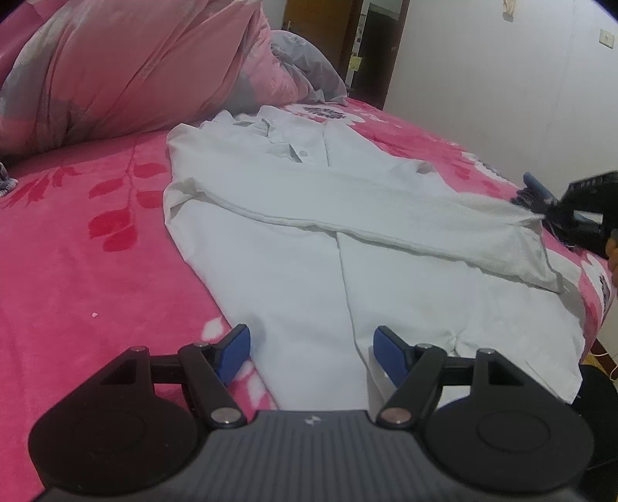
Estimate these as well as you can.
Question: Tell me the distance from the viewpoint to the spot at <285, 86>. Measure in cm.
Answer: 60.6 centimeters

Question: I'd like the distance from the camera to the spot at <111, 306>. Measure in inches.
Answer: 6.0 inches

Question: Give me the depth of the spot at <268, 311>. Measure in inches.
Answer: 6.8 inches

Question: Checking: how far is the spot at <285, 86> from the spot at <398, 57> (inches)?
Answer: 63.7 inches

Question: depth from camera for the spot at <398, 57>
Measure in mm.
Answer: 1608 millimeters

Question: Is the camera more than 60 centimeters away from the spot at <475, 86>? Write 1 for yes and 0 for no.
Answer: 1

